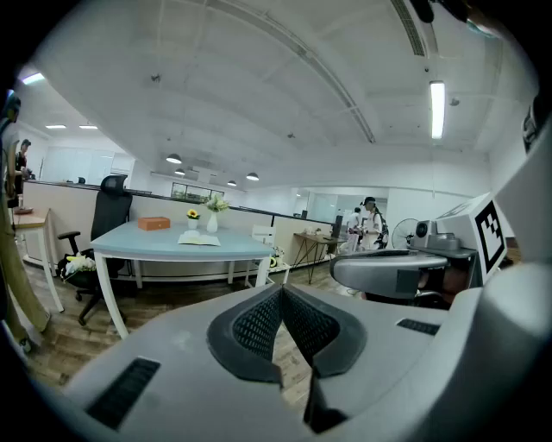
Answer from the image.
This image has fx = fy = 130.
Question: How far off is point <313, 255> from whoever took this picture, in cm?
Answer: About 278.7 centimetres.

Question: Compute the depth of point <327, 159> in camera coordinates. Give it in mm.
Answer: About 3903 millimetres.

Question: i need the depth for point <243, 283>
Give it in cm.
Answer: About 167.3 centimetres.

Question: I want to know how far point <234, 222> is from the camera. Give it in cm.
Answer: About 161.5 centimetres.

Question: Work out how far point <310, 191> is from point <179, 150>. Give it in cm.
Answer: About 580.1 centimetres.

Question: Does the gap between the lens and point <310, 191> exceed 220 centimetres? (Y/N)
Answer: Y.

